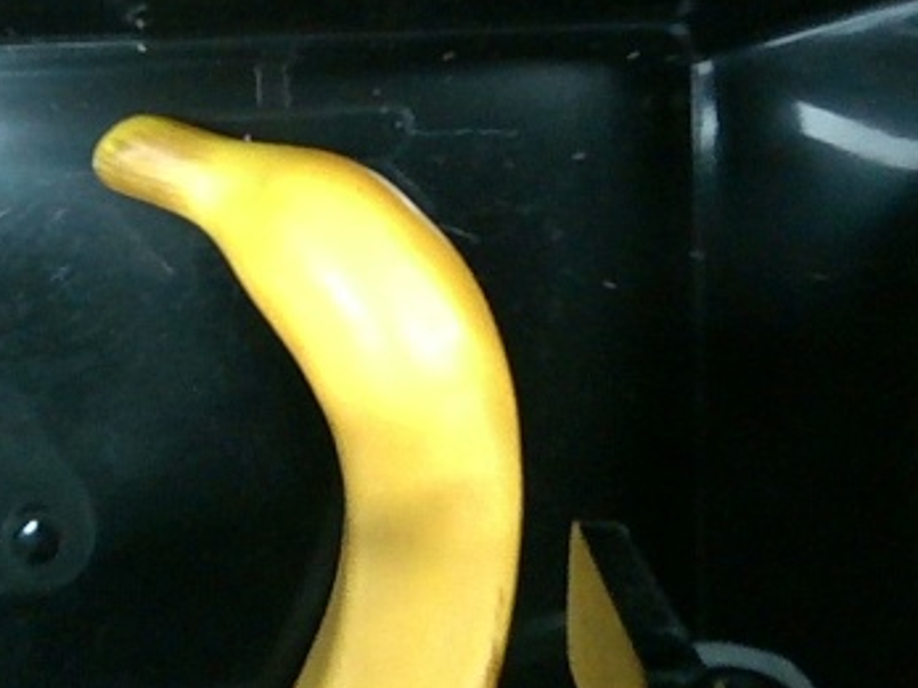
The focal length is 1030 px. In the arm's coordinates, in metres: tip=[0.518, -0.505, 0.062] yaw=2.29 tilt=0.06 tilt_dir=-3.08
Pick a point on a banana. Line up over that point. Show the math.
Banana: at (392, 424)
Spot straight below the gripper: (277, 466)
Offset right in the image ~ 0.022 m
Offset up in the image ~ 0.019 m
Image right, in the arm's axes = (cos(yaw), sin(yaw)) = (cos(2.29), sin(2.29)) = (-0.659, 0.752)
Image up, in the arm's axes = (-sin(yaw), cos(yaw)) = (-0.752, -0.659)
Move = offset right * image right + offset up * image up = 0.022 * (-0.659, 0.752) + 0.019 * (-0.752, -0.659) = (-0.029, 0.004) m
New position = tip + move = (0.518, -0.505) + (-0.029, 0.004) = (0.489, -0.501) m
Length of the move = sqrt((-0.029)**2 + 0.004**2) = 0.029 m
Lined up before the move (within 0.02 m)? 0.029 >= 0.02, so no
